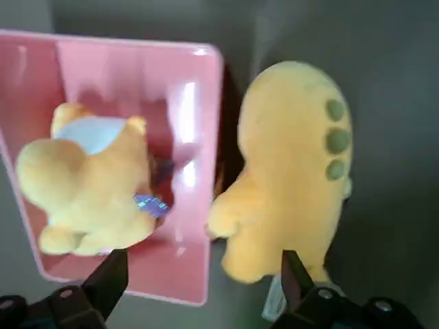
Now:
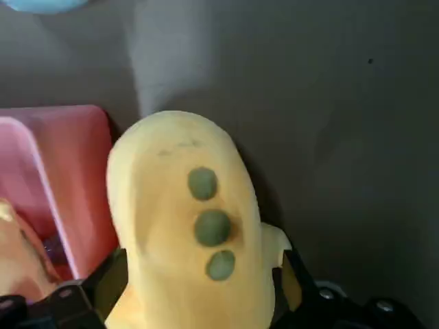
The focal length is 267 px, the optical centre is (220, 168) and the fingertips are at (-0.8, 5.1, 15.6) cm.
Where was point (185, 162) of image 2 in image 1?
[323, 94]
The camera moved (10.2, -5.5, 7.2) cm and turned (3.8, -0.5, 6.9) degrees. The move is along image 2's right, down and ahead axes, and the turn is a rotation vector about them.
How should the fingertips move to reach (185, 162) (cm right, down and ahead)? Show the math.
Match in image 1: (323, 94)
Lens distortion: small
Without the rotation = (323, 94) rotated by (-3.8, 0.5, -6.9) degrees = (315, 101)
Parallax in x = 315 - 185 = 130 px
Pixels from centre = 315 - 220 = 95 px
Depth = (focal length * move right - pixels from centre * move ahead) / parallax = (267 * 10.2 - 95 * 7.2) / 130 = (2723.4 - 684) / 130 = 2039.4 / 130 = 15.7 cm
Right of the camera = (x - centre x) * depth / focal length = (185 - 220) * 15.7 / 267 = -2.1 cm
Down from the camera = (y - centre y) * depth / focal length = (162 - 168) * 15.7 / 267 = -0.4 cm
From the fingertips = (right, down, depth) - fingertips = (-2.1, -0.4, 15.7) - (-0.8, 5.1, 15.6) = (-1.3, -5.5, 0.1) cm
Between the fingers? no
